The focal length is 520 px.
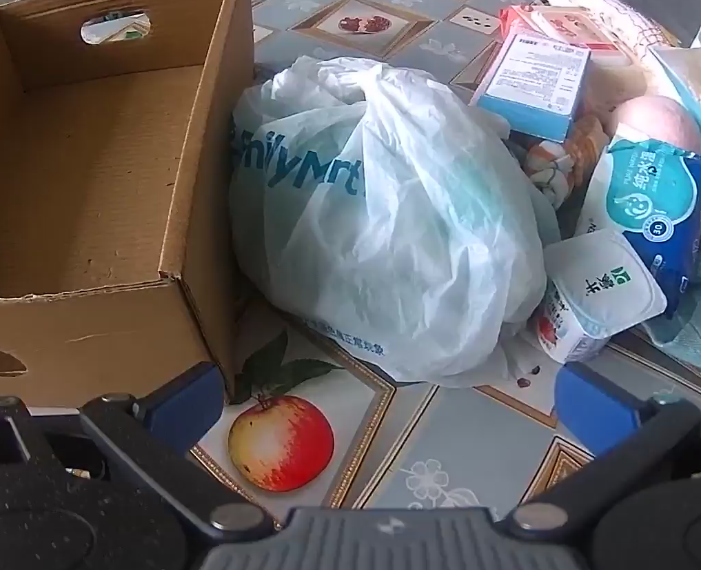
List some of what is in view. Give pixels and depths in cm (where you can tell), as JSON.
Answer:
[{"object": "yogurt cup", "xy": [599, 294]}, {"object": "blue wipes pack", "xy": [654, 197]}, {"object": "tablecloth", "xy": [385, 466], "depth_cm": 25.1}, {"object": "white plastic bag", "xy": [385, 218]}, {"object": "empty cardboard box", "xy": [41, 163], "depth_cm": 39.8}]

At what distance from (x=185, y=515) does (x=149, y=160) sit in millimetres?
382

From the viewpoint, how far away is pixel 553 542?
0.06 meters

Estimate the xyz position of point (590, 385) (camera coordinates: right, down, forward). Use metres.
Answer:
(0.055, 0.024, 0.108)

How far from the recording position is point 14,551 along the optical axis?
0.05 m

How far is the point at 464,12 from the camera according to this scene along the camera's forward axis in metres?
0.54

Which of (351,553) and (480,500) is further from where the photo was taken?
(480,500)

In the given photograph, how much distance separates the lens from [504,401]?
268mm

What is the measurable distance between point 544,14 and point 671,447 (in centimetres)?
50.2

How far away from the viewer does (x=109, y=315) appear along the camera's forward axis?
0.19 meters

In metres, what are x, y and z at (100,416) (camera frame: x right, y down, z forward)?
(-0.047, 0.025, 0.087)

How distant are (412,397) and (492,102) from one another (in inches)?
8.27

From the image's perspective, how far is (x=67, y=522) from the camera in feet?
0.19

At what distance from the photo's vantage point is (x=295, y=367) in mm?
283

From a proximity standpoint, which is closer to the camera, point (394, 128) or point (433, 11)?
point (394, 128)

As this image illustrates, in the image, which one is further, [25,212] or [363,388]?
[25,212]

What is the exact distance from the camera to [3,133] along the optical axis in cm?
42.9

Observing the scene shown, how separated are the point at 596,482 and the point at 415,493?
191mm
